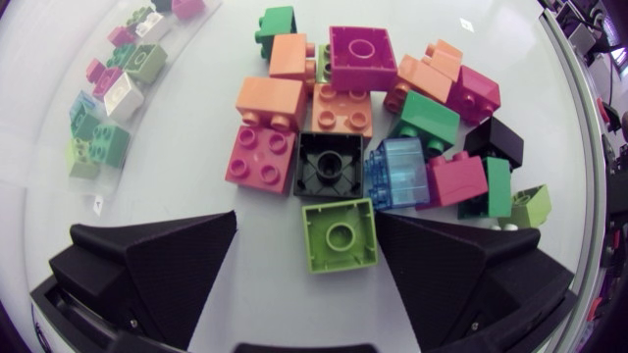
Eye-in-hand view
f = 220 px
Is point (420, 30) or point (263, 274) the nearer one?
Point (263, 274) is nearer the lens.
Is point (134, 185) or point (381, 234) the nearer one?
Point (381, 234) is nearer the lens.
Could you check if point (203, 320) is closer to the camera than 200 mm? True or false?
true
what depth is point (329, 141) at
Roughly is fine.
The depth is 108 mm.
Give the depth of point (253, 264) relative to the camera. Roughly is fine.
I'd estimate 114 mm.
